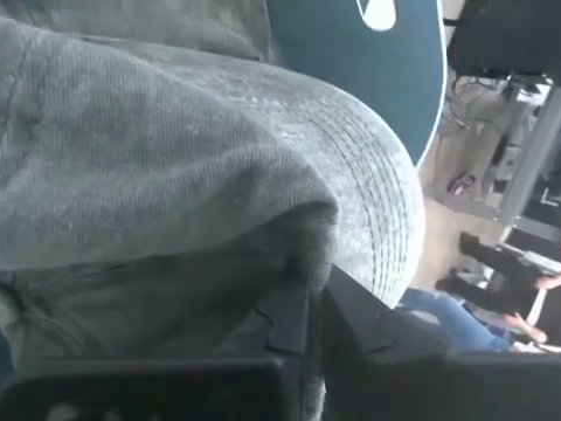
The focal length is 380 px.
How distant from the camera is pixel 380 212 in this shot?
12.8cm

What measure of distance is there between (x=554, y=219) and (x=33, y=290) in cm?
254.9

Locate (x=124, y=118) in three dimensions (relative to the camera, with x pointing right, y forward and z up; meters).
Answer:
(-0.038, 0.093, 0.023)

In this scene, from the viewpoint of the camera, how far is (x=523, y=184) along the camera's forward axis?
1.975 m

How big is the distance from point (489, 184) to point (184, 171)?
2.568 meters

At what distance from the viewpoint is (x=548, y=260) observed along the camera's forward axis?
2322 millimetres

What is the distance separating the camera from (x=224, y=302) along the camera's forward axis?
4.22 inches

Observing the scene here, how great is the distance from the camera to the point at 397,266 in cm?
13.2

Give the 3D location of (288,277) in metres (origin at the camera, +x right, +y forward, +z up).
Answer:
(0.002, 0.092, -0.016)

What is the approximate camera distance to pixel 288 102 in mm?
129

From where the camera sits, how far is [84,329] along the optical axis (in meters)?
0.106

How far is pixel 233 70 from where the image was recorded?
0.431 ft

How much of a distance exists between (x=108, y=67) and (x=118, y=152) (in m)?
0.021

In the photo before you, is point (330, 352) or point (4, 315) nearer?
point (330, 352)

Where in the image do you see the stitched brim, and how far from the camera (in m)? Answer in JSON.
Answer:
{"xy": [389, 199], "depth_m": 0.130}

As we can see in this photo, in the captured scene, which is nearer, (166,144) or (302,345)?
(302,345)

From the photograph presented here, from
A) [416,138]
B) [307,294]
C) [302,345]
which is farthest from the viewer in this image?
[416,138]

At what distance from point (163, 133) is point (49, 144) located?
0.028m
